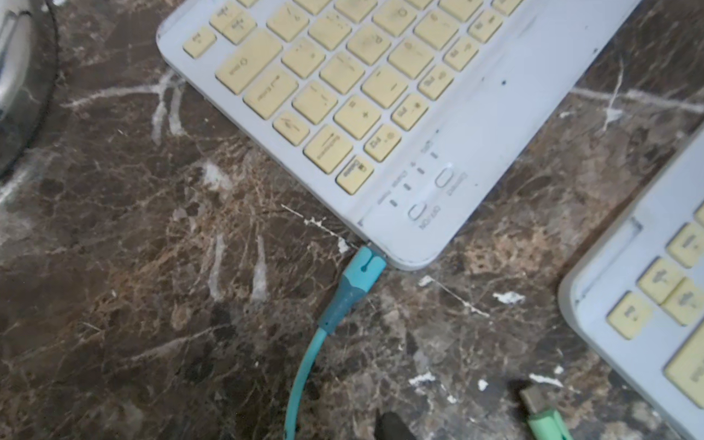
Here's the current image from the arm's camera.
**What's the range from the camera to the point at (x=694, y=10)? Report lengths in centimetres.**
18.7

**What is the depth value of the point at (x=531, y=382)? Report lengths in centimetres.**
13.7

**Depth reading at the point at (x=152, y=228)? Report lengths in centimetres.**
13.4

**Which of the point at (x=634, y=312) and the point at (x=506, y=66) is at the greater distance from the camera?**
point at (x=506, y=66)

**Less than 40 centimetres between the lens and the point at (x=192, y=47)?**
Yes.

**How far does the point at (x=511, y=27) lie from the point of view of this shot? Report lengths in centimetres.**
17.0

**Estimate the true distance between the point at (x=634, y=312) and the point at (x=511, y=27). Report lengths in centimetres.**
11.1

